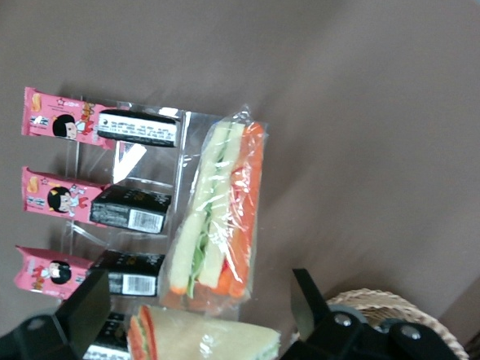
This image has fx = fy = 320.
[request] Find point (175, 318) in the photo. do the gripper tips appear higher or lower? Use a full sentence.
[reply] In the photo, the gripper tips appear higher than point (175, 318).
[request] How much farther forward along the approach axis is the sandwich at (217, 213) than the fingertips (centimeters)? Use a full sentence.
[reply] Only counting the approach direction, the sandwich at (217, 213) is forward of the fingertip plane by 6.7 centimeters.
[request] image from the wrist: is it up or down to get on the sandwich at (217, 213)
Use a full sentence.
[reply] In this camera frame, the fingers aim at the sandwich at (217, 213) once they move up.
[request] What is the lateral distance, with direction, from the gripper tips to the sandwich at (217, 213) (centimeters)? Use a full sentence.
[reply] The left/right displacement of the sandwich at (217, 213) relative to the tool tip is 0.5 centimeters to the right.
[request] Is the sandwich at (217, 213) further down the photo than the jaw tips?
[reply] No.
